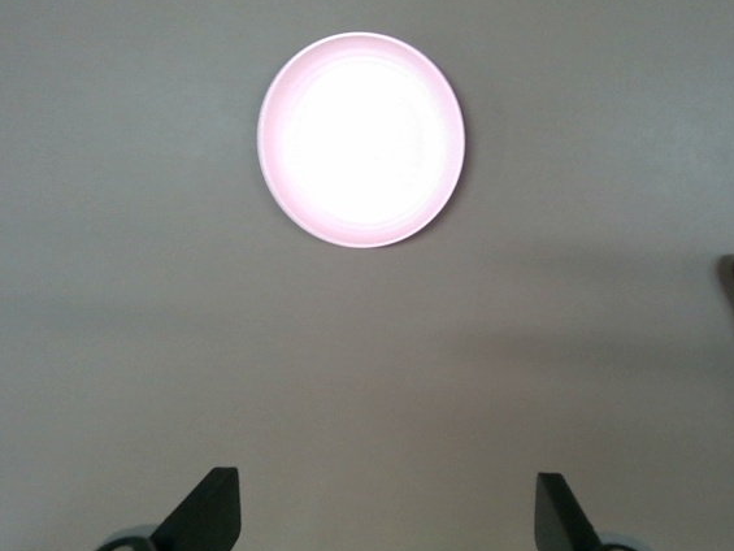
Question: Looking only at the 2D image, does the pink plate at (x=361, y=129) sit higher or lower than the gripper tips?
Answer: Higher.

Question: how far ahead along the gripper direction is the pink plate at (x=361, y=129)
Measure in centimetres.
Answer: 34.8 centimetres.

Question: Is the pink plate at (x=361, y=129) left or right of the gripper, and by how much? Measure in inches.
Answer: Left by 1.9 inches.

